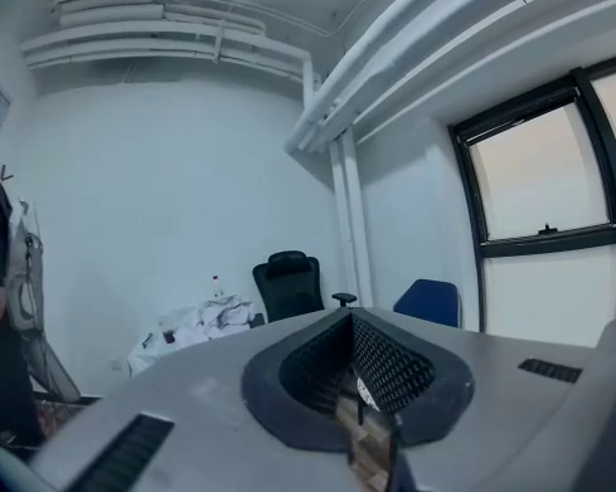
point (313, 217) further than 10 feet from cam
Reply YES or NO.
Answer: NO.
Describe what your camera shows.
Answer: A white-walled room with pipes along the ceiling, a black chair and a blue chair, a small cluttered table by the wall, a dark-framed window on the right, and a large grey surface with a dark mesh-sided opening in the foreground.
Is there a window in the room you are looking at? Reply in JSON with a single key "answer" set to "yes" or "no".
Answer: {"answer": "yes"}
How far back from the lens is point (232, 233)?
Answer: About 4.6 feet.
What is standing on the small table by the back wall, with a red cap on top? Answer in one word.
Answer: Bottle
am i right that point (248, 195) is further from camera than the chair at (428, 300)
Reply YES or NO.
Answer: YES.
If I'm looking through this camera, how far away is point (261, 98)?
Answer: About 4.9 feet.
